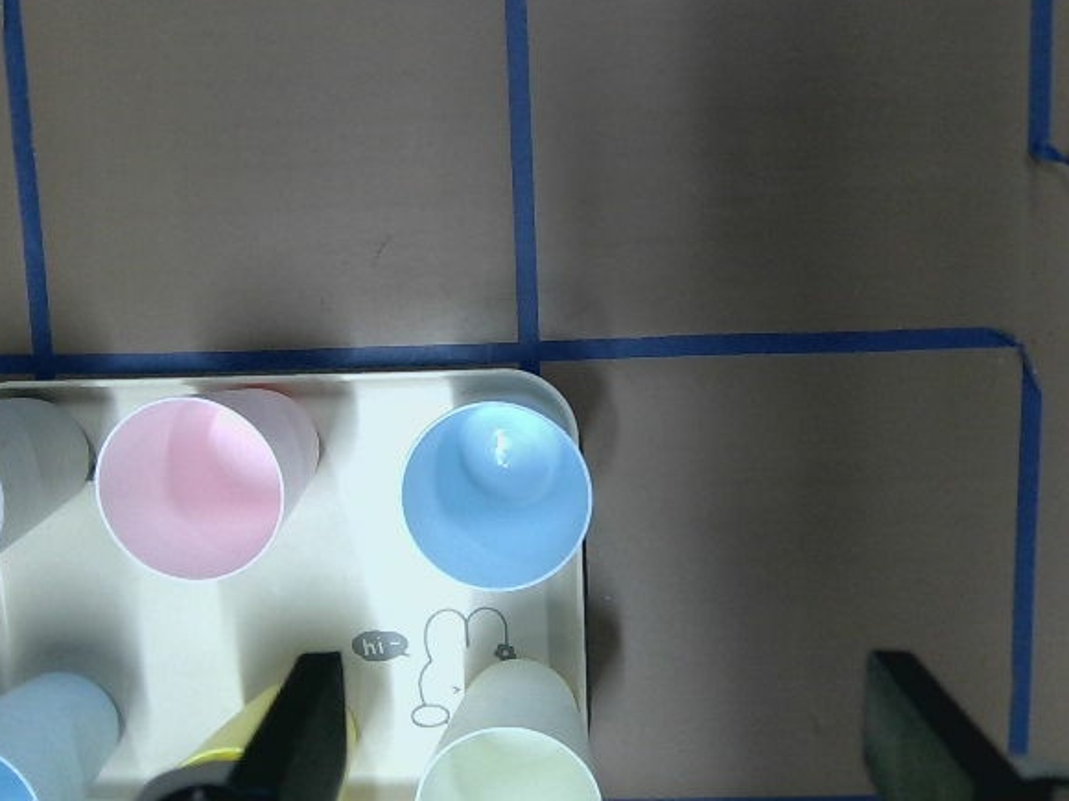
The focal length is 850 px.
Prompt: What width must the gripper clear to close on the blue cup near (494, 477)?
A) 7.7 cm B) 13.3 cm
Response: A

